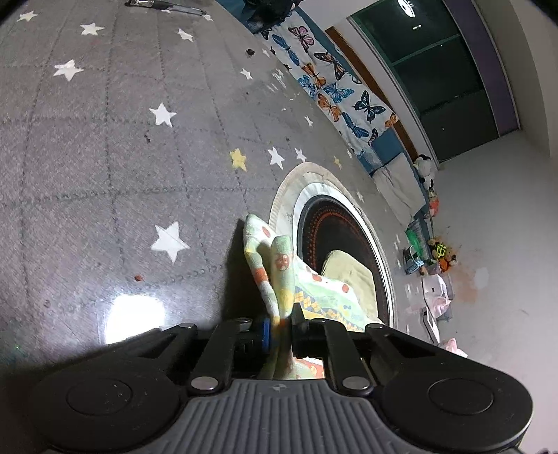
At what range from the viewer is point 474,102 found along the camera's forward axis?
2023 mm

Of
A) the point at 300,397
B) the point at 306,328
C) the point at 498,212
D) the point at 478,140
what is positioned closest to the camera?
the point at 300,397

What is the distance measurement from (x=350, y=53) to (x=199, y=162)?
2.26 metres

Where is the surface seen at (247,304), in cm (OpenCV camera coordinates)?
(-2.2, 3.9, 16.9)

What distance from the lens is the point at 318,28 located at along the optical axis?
4.372 ft

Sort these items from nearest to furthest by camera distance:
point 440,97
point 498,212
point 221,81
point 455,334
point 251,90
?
point 221,81
point 251,90
point 455,334
point 498,212
point 440,97

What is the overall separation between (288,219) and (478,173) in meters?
3.10

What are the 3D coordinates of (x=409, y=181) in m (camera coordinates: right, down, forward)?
(1.123, -0.554, 2.030)

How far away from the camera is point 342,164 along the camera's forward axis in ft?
1.43

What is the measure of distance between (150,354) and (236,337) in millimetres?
32

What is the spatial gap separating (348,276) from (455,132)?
323.8 cm

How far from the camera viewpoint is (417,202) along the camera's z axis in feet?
7.05

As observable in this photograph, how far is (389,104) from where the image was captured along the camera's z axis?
2139 millimetres

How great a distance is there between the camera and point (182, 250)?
5.69 inches

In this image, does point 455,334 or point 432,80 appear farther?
point 432,80

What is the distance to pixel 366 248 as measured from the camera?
390 mm

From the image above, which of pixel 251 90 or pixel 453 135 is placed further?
pixel 453 135

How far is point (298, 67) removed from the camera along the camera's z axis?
1377mm

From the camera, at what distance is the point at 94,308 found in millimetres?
94

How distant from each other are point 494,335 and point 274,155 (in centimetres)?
212.1

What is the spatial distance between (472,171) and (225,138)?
318.3 centimetres

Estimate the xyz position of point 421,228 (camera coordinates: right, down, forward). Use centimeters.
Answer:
(133.8, -15.9, 223.6)

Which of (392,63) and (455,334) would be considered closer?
(455,334)
